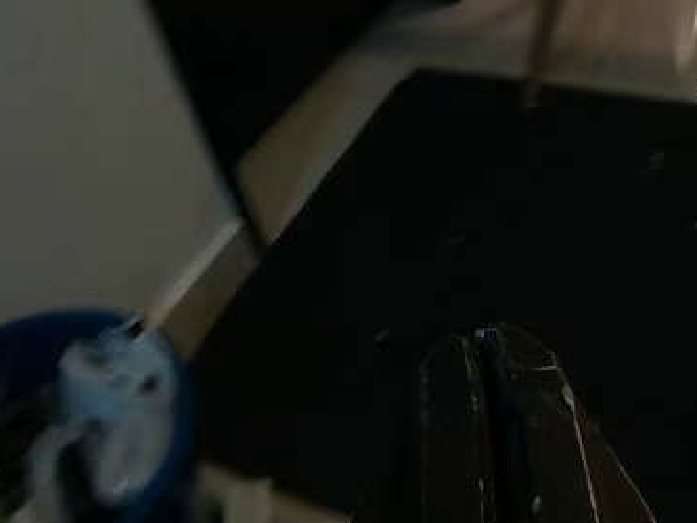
how far away is the spot at (54, 403) from the camera in this shot
Report lengths in centimeters. No need to be exact. Write numbers in words.

Eighty-four centimetres.

What's the as-the-crow-flies distance from the spot at (573, 493) to the spot at (54, 403), in centimeters? No need to be exact. Write numbers in words.

Eighty-five centimetres.

What is the depth value of the spot at (175, 100), in centimeters? No need to be exact. Write numbers in words.

One hundred two centimetres.

Find the distance between the spot at (112, 60) and the camera. Report lengths in centimeters. No need to be exact. Write numbers in words.

Ninety-two centimetres.

What's the camera's distance to the spot at (251, 223), in centimeters? No need to be exact. Write numbers in words.

One hundred twenty centimetres.

For this photo, is the spot at (48, 401) or the spot at (186, 125) closer to the camera?

The spot at (48, 401).

